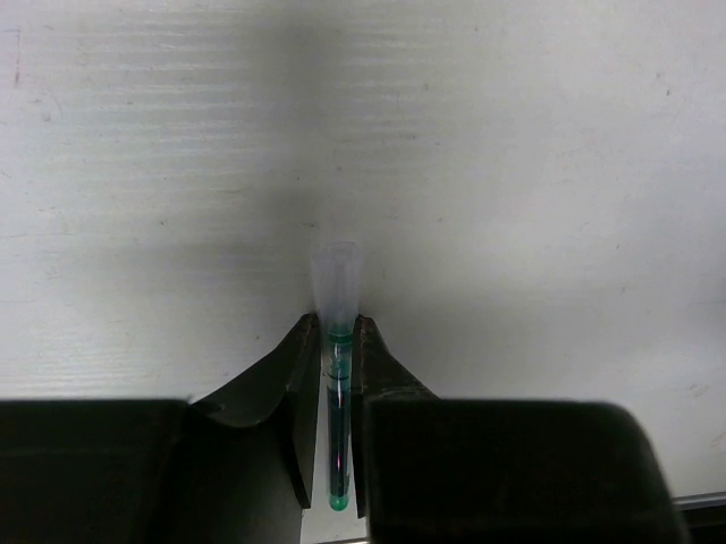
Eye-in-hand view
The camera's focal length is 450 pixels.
the spot at pixel (x=410, y=48) depth from viewpoint ... 10.5 cm
3D distance between the spot at pixel (x=78, y=305) and the spot at pixel (x=643, y=237) ... 18.2 cm
depth reading for the spot at pixel (x=171, y=229) ... 12.4 cm
the spot at pixel (x=121, y=180) / the spot at pixel (x=489, y=113) distance ... 9.7 cm
the spot at pixel (x=549, y=22) depth estimate ... 10.6 cm
the spot at pixel (x=489, y=113) camera range ... 11.7 cm
